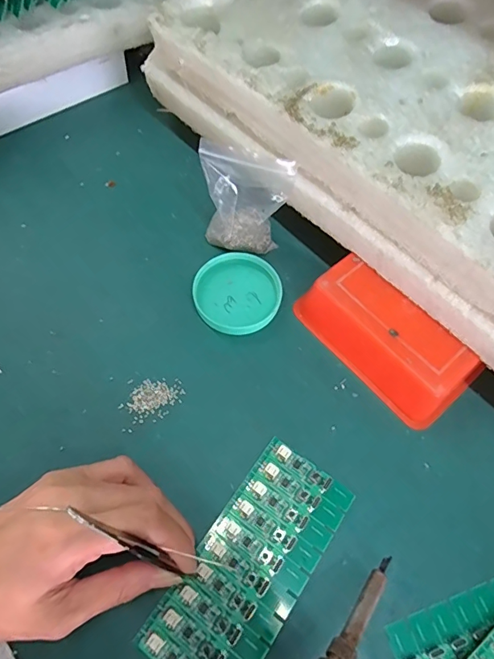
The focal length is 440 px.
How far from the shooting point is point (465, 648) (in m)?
0.244

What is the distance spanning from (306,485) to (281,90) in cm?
26.6

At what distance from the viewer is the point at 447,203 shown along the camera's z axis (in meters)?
0.259

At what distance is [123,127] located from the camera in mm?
429

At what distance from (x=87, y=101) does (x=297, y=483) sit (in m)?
0.413

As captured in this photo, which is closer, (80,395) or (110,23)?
(80,395)

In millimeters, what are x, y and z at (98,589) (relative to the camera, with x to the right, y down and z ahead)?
(-73, 129, 220)

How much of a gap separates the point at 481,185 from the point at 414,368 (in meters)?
0.117

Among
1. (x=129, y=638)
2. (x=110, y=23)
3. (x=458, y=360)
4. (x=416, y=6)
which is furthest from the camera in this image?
(x=110, y=23)

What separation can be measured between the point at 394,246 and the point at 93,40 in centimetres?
33.2

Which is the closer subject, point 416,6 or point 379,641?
point 379,641

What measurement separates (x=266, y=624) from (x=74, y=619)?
0.104 meters

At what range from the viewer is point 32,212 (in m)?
0.380

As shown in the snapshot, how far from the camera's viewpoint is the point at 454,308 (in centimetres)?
27.7

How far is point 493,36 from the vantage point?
0.308 m

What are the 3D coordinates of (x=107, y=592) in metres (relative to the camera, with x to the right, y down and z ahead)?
(-0.069, 0.131, 0.220)

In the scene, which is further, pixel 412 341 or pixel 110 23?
pixel 110 23

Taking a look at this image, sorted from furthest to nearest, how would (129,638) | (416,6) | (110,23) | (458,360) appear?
(110,23) → (416,6) → (458,360) → (129,638)

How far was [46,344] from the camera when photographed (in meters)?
0.326

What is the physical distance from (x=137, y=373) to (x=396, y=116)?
245mm

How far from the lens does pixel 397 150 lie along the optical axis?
27.7 cm

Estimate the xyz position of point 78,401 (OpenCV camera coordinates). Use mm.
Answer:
(-116, 50, 307)

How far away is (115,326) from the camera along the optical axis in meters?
0.335
